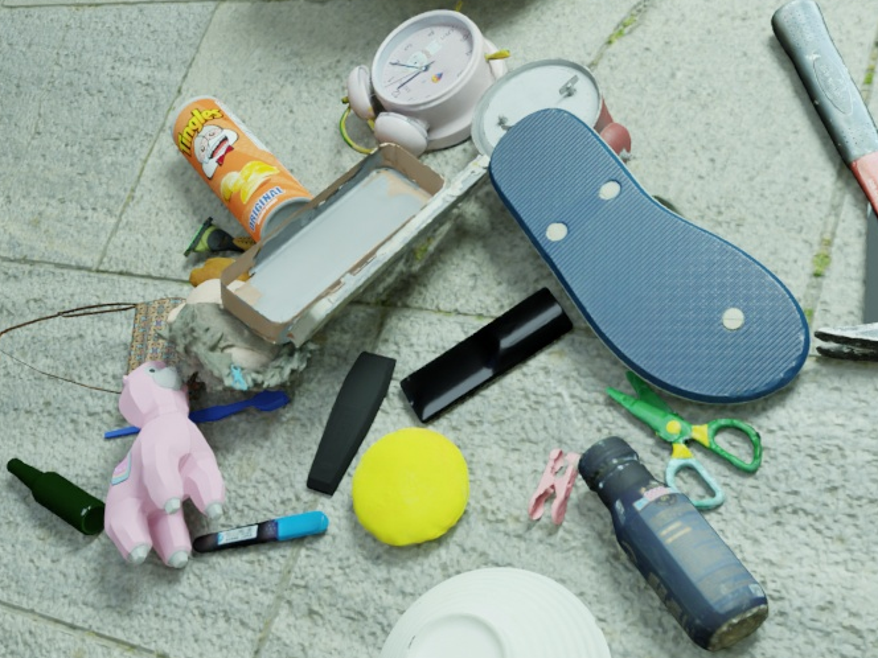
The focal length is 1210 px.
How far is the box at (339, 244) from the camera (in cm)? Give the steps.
Edges: (259, 337), (486, 156)
Physical span ≈ 23.1 cm
Apparent span = √((486 - 259)² + (337 - 156)²) = 290 px
Distance from the camera = focal length · physical span / apparent span = 1210 · 23.1 / 290 = 96.4 cm
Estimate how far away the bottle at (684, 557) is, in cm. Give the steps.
Edges: (592, 444), (745, 637)
Physical span ≈ 16.4 cm
Apparent span = √((745 - 592)² + (637 - 444)²) = 246 px
Distance from the camera = focal length · physical span / apparent span = 1210 · 16.4 / 246 = 80.7 cm
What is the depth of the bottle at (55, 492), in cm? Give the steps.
Edges: (7, 462), (104, 526)
Physical span ≈ 10.3 cm
Apparent span = √((104 - 7)² + (526 - 462)²) = 116 px
Distance from the camera = focal length · physical span / apparent span = 1210 · 10.3 / 116 = 107.4 cm
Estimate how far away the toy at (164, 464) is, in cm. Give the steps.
Edges: (161, 361), (131, 562)
Physical span ≈ 16.7 cm
Apparent span = √((161 - 131)² + (562 - 361)²) = 203 px
Distance from the camera = focal length · physical span / apparent span = 1210 · 16.7 / 203 = 99.5 cm
